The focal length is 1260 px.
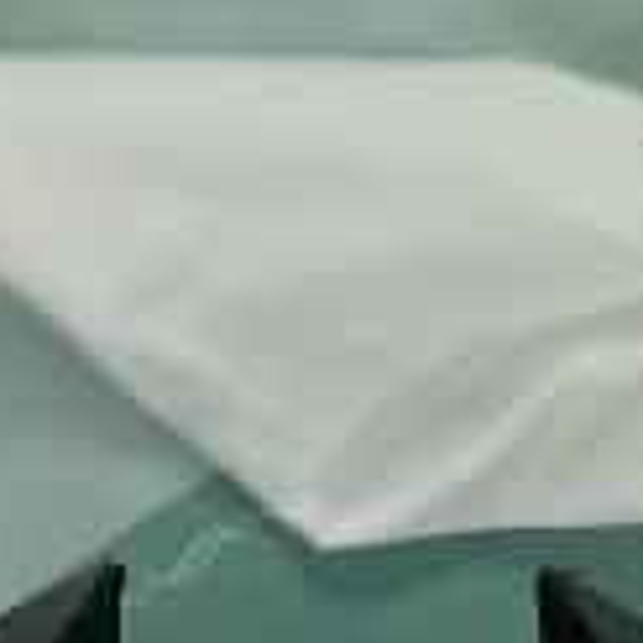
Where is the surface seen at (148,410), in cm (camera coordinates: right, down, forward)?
(-5.0, 2.6, 36.7)

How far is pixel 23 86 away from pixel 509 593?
0.214m

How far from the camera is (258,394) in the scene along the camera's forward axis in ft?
1.234

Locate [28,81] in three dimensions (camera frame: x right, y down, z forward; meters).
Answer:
(-0.083, -0.068, 0.364)

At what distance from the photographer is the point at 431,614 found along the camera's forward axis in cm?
39.0

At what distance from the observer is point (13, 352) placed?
35.7cm

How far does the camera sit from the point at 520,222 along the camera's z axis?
401mm

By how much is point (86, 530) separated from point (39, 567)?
17mm

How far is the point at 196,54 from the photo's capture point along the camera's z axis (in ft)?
1.236

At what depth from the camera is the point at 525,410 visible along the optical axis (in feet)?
1.313

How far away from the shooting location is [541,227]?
40.3cm

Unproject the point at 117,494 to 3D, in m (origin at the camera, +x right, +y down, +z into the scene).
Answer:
(-0.059, 0.050, 0.363)

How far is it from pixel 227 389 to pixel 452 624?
104 mm

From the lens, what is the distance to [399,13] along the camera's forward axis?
0.393 meters

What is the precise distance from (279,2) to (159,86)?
4.5 cm

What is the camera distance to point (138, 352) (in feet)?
1.202

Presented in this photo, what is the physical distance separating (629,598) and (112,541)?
17.2 cm

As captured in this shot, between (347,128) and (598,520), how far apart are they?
150 millimetres
